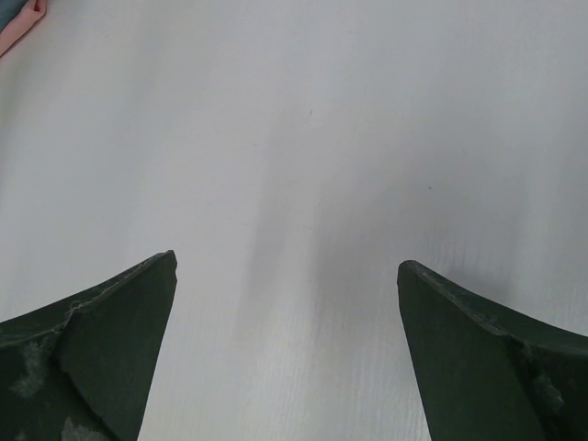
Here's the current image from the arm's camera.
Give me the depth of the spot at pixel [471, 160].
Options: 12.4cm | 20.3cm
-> 20.3cm
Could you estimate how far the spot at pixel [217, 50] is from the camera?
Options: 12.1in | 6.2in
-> 12.1in
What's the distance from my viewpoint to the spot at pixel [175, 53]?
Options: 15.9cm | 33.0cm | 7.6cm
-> 33.0cm
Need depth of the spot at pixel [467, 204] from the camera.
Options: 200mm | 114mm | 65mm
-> 200mm
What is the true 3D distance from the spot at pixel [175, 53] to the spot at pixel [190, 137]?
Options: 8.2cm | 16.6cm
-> 8.2cm
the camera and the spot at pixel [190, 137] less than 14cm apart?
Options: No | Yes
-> No
